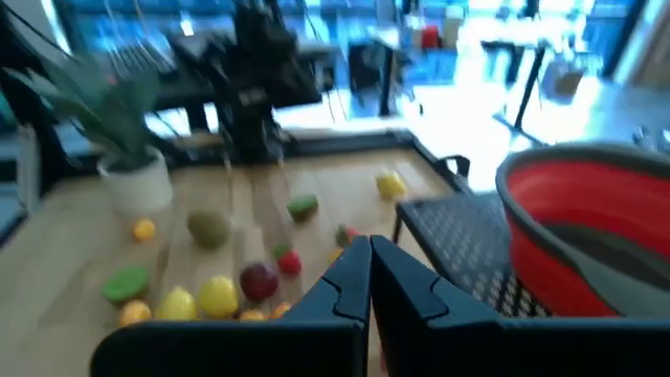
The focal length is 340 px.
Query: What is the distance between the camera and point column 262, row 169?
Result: 0.701 m
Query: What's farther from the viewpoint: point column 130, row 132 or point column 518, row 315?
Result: Point column 130, row 132
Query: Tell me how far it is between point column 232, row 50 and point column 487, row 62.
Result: 3.985 m
